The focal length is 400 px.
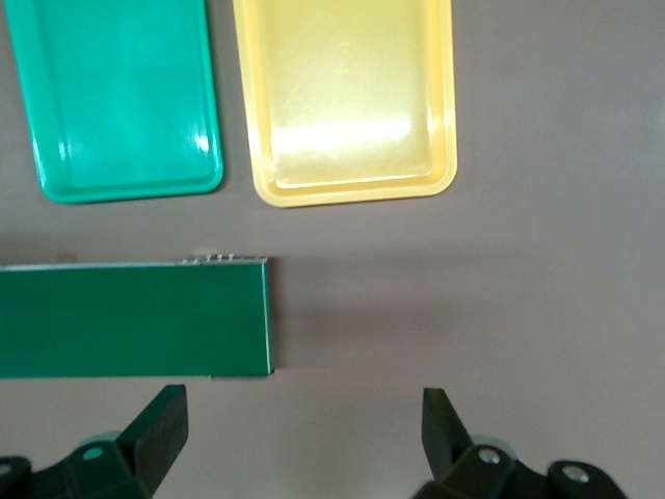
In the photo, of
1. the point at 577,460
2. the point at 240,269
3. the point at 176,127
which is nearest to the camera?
the point at 240,269

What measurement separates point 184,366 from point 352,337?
0.762 ft

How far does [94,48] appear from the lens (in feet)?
1.740

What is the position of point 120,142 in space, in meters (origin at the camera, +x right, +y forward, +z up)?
(-0.296, 0.549, 0.149)

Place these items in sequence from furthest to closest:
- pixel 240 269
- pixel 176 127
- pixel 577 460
pixel 577 460 > pixel 176 127 > pixel 240 269

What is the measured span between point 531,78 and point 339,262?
350 mm

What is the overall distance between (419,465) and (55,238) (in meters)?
0.637

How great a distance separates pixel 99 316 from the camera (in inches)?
20.47

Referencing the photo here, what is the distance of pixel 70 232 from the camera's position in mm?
573

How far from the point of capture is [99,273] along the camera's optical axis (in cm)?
51.1

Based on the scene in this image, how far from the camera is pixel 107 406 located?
615mm

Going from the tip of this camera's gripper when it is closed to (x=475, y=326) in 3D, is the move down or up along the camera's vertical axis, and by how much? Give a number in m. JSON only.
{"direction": "down", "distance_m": 0.049}

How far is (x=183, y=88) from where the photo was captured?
0.535 m

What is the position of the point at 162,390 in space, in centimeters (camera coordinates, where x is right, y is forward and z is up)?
(-6.2, 14.3, -5.0)

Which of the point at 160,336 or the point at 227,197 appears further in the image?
the point at 227,197

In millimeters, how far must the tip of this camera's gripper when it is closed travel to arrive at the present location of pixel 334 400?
467

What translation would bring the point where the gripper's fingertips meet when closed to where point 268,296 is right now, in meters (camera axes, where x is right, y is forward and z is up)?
(-0.075, 0.358, 0.001)

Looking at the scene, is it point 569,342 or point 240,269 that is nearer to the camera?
point 240,269

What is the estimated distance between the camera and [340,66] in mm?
526

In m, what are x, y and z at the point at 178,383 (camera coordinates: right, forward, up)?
(-0.238, 0.607, -0.200)

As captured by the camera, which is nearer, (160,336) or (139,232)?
(160,336)

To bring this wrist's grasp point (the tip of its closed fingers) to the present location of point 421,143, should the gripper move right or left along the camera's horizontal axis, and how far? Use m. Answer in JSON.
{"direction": "right", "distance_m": 0.126}

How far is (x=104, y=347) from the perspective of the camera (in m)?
0.526

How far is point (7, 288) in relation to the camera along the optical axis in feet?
1.698

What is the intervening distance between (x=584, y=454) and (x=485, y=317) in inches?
10.60

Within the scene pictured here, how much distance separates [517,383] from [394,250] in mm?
271

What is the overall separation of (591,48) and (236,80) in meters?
0.462
